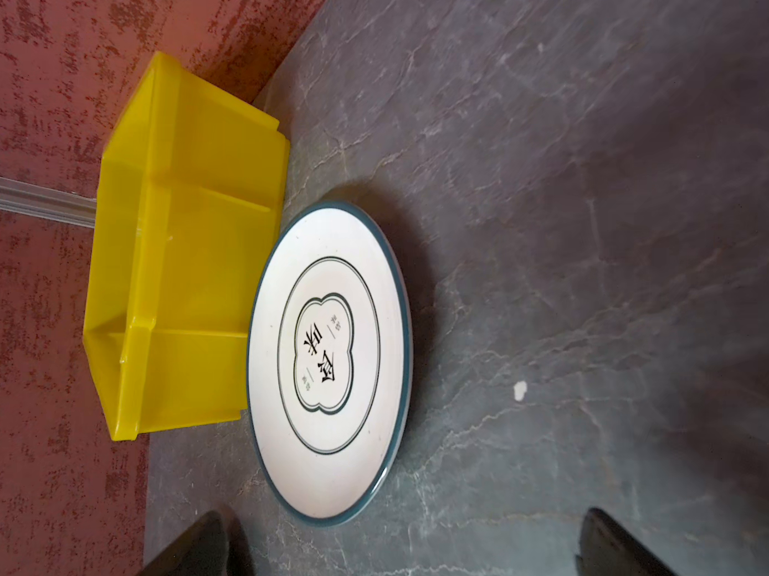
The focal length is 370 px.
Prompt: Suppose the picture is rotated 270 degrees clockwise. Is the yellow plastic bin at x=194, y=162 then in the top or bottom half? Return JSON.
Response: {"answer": "bottom"}

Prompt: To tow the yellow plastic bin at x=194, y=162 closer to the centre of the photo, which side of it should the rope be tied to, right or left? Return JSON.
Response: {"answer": "right"}

